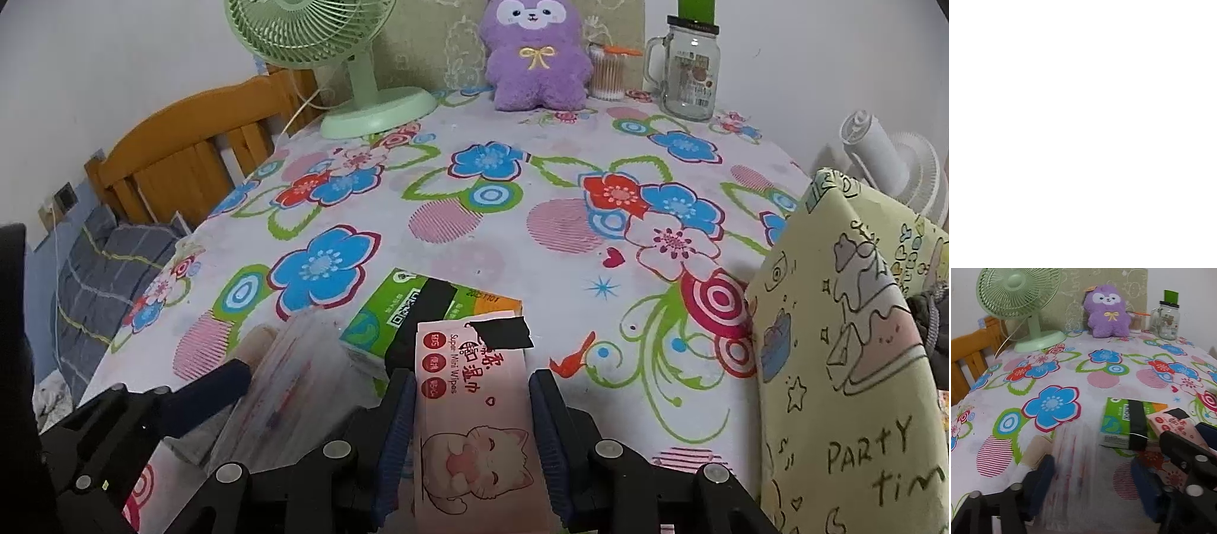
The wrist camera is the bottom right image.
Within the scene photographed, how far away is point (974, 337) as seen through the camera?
45.8 cm

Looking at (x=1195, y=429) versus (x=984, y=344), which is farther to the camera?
(x=984, y=344)

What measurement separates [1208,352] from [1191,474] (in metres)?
0.923

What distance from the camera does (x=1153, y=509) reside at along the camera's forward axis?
0.054 metres

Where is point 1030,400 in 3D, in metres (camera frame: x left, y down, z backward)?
(0.082, -0.002, -0.222)

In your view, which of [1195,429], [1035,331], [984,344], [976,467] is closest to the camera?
[1195,429]

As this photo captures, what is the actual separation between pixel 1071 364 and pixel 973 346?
19.81 inches

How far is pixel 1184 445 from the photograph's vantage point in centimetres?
8.0

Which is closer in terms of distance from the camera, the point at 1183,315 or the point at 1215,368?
the point at 1215,368

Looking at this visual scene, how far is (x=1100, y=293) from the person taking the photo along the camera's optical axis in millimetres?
414

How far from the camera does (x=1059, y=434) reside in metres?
0.151

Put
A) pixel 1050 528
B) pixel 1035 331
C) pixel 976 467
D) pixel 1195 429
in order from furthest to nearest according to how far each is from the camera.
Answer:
1. pixel 1035 331
2. pixel 976 467
3. pixel 1195 429
4. pixel 1050 528

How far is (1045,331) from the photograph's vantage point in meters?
0.504

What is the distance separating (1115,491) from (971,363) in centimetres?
73.0

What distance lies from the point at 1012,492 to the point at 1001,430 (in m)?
0.137

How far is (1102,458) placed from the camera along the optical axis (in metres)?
0.141

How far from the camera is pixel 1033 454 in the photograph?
0.427 ft

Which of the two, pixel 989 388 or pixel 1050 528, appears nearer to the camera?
pixel 1050 528

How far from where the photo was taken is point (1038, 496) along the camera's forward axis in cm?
7.2

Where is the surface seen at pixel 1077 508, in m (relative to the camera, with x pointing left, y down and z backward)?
(0.007, 0.088, -0.102)

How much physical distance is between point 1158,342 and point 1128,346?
0.411ft

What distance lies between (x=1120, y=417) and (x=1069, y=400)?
8.9 centimetres

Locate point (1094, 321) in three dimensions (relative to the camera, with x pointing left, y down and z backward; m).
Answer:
(-0.029, -0.251, -0.425)
